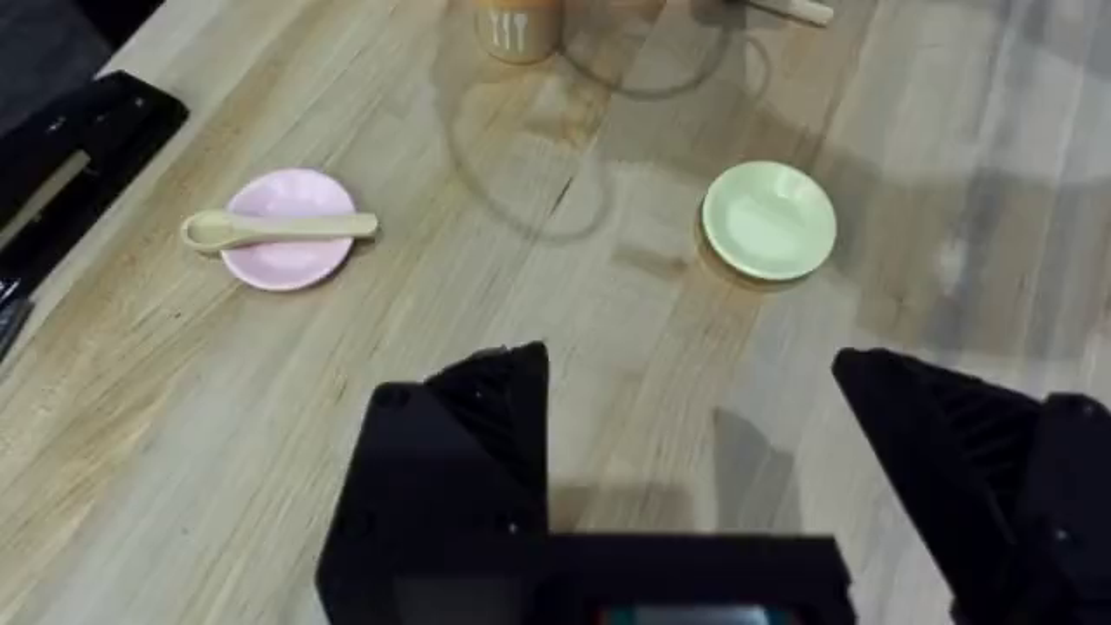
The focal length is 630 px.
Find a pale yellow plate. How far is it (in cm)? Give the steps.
Location: (769, 219)
Endpoints: (702, 221), (835, 221)
Size in pixels = 835 - 702 = 133 px
Physical size ≈ 8.1 cm
Depth = focal length * physical size / size in pixels = 630 * 8.1 / 133 = 38.4 cm
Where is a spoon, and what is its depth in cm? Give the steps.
Location: (217, 231)
Endpoints: (181, 231), (375, 231)
Size in pixels = 375 - 181 = 194 px
Physical size ≈ 11.2 cm
Depth = focal length * physical size / size in pixels = 630 * 11.2 / 194 = 36.4 cm
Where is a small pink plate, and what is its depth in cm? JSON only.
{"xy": [290, 191], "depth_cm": 38.1}
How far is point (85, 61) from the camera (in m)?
1.309
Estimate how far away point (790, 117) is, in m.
0.418
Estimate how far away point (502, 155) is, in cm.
40.2
